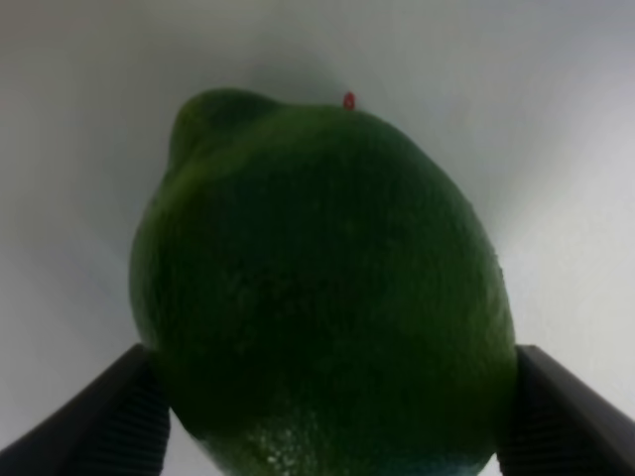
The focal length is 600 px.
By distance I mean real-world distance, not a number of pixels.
1. Q: distance between pixel (360, 345) and pixel (51, 40)? Round it.
10 cm
2. is pixel (75, 68) further away than 17 cm from cam
Answer yes or no.
no
3. Which is more close to camera, pixel (51, 40) or pixel (360, 345)?
pixel (360, 345)
